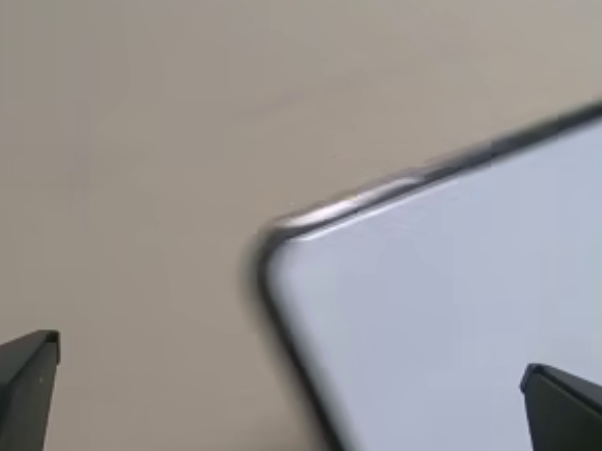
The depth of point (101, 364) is 30.7 centimeters.
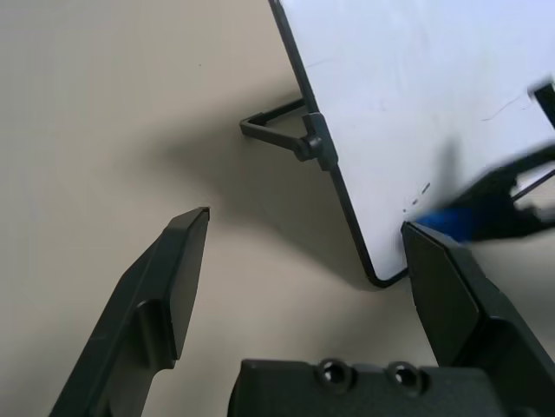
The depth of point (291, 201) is 26.5 centimeters.
